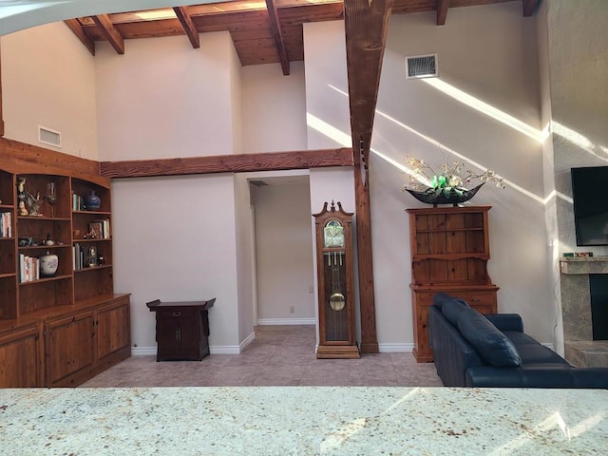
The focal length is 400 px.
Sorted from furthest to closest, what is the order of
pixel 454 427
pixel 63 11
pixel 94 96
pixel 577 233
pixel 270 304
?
pixel 270 304, pixel 94 96, pixel 577 233, pixel 63 11, pixel 454 427

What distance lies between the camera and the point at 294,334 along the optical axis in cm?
616

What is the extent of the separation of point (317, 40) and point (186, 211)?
285 centimetres

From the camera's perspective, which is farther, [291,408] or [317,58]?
[317,58]

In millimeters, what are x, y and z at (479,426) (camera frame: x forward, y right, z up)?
(986, 435, -492)

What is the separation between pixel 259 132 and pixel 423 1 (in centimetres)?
275

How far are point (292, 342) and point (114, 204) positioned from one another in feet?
10.2

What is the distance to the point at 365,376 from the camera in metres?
4.21

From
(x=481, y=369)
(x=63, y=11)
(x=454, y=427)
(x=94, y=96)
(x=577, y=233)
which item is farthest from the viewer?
(x=94, y=96)

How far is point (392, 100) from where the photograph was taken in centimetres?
519

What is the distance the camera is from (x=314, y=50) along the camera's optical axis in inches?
207

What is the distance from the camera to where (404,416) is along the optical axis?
3.46ft

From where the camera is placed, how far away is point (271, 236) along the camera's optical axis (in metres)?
7.05

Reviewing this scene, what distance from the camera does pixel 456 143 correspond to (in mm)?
5102

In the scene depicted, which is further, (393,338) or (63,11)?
(393,338)

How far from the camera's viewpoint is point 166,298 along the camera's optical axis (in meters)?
5.31

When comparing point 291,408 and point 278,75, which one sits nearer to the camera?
point 291,408

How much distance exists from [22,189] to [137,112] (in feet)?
6.25

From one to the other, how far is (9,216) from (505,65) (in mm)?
5837

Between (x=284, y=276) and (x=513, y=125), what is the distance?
418 cm

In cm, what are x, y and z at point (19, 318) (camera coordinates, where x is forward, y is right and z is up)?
(374, -268, -85)

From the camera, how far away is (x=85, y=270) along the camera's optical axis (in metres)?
4.94

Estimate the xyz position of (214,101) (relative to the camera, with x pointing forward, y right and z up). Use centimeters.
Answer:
(531, -120, 170)
